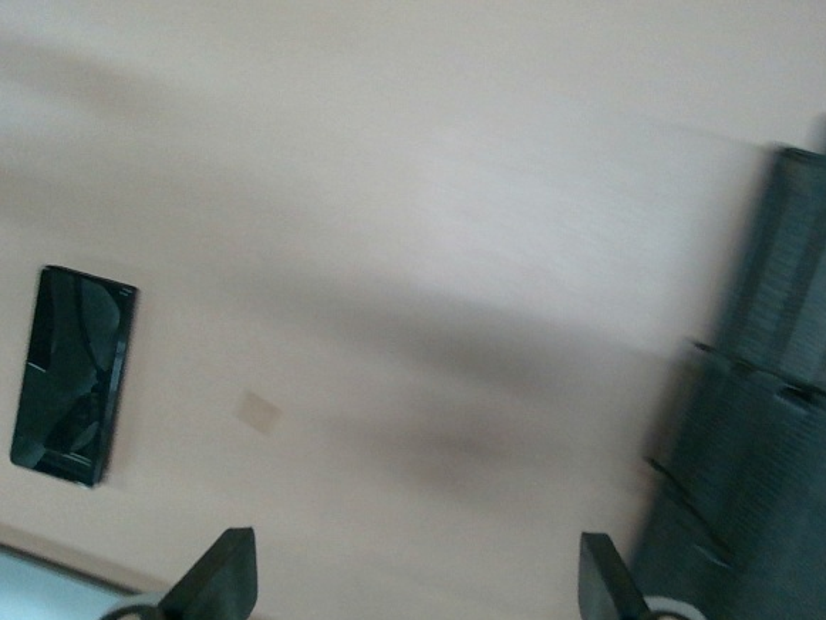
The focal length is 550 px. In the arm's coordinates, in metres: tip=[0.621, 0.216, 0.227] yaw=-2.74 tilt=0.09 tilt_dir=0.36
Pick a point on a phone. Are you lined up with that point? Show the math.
Phone: pixel (83, 312)
Where the gripper would land: (470, 391)
Offset right in the picture ≈ -0.287 m
Offset up in the picture ≈ 0.059 m
Picture right, in the arm's axes = (cos(yaw), sin(yaw)) = (cos(-2.74), sin(-2.74)) = (-0.920, -0.391)
Picture up, in the arm's axes = (-sin(yaw), cos(yaw)) = (0.391, -0.920)
Move = offset right × picture right + offset up × picture up = -0.287 × (-0.920, -0.391) + 0.059 × (0.391, -0.920) = (0.287, 0.058) m
Goal = tip + move = (0.621, 0.216) + (0.287, 0.058) = (0.908, 0.274) m
Length of the move = √(0.287² + 0.058²) = 0.293 m
Lined up (within 0.02 m)? 0.293 ≥ 0.02, so no
